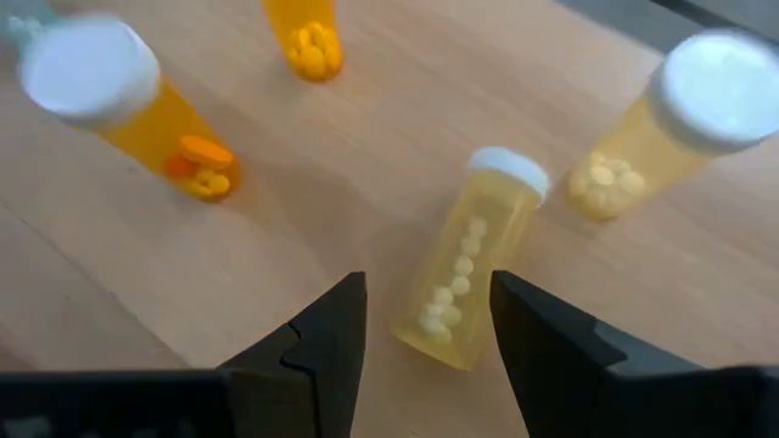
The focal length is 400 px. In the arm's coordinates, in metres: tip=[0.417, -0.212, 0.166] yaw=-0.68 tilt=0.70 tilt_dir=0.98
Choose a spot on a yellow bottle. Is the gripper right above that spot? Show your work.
Yellow bottle: at (469, 262)
Going straight down, the gripper lands at: (433, 293)
Offset right in the picture ≈ 0.012 m
Offset up in the picture ≈ 0.009 m
Picture right, in the arm's axes = (cos(yaw), sin(yaw)) = (cos(-0.68), sin(-0.68)) = (0.778, -0.629)
Picture up, in the arm's axes = (-sin(yaw), cos(yaw)) = (0.629, 0.778)
Move = offset right · picture right + offset up · picture up = 0.012 · (0.778, -0.629) + 0.009 · (0.629, 0.778) = (0.015, -0.001) m
Goal = tip + move = (0.417, -0.212) + (0.015, -0.001) = (0.432, -0.213) m
Length of the move = √(0.015² + (-0.001)²) = 0.015 m
Lined up (within 0.02 m)? 0.015 < 0.02, so yes
